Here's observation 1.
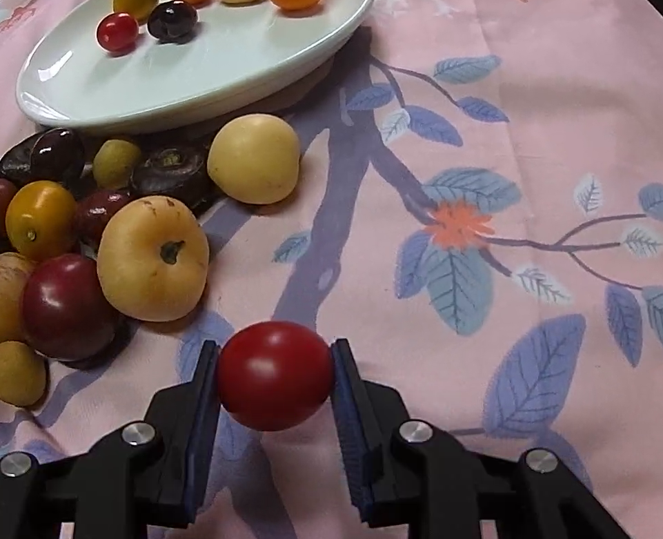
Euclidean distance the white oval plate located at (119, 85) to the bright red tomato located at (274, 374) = 23 centimeters
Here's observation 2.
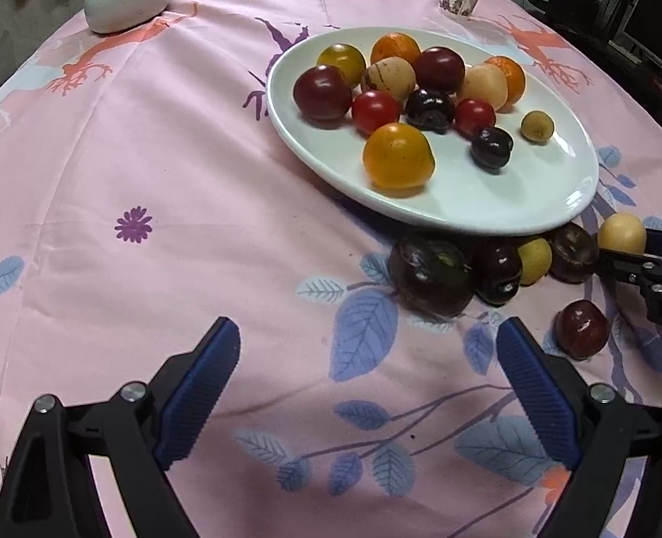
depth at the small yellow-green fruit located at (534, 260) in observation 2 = 17 centimeters
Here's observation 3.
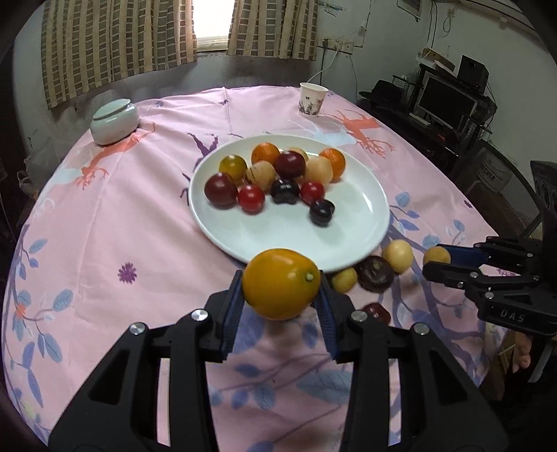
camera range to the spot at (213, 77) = 92 centimeters
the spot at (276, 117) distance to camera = 48 centimeters
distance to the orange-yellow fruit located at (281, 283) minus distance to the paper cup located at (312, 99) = -36 centimeters
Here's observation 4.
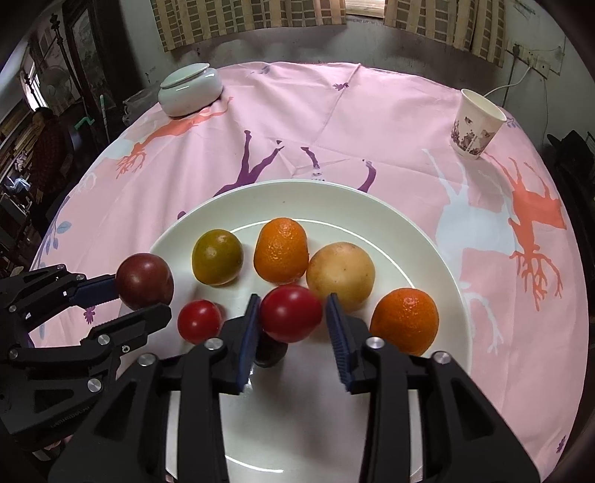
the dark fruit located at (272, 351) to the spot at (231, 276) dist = 6 centimeters
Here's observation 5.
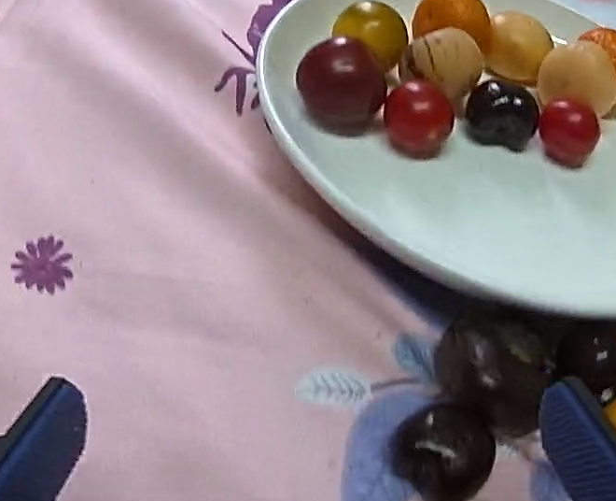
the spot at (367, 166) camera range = 24 centimeters
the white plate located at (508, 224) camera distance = 23 centimeters
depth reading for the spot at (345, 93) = 24 centimeters
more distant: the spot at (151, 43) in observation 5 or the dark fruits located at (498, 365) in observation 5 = the spot at (151, 43) in observation 5
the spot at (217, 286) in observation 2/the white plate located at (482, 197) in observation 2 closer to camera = the spot at (217, 286) in observation 2
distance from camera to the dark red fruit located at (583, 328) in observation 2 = 15 centimeters
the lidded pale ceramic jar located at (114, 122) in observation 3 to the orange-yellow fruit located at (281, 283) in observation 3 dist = 52 centimeters
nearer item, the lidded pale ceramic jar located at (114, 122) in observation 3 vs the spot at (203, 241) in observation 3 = the spot at (203, 241) in observation 3
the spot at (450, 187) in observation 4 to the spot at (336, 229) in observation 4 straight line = 15 centimeters
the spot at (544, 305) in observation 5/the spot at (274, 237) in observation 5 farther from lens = the spot at (274, 237) in observation 5
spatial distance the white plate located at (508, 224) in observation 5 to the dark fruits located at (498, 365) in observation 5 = 8 centimeters
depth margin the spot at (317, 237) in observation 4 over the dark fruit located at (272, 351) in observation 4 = 5 centimeters
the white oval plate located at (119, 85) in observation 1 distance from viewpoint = 23 centimeters
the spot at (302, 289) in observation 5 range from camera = 21 centimeters
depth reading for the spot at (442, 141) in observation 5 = 25 centimeters
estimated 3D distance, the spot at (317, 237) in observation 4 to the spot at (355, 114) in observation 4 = 22 centimeters
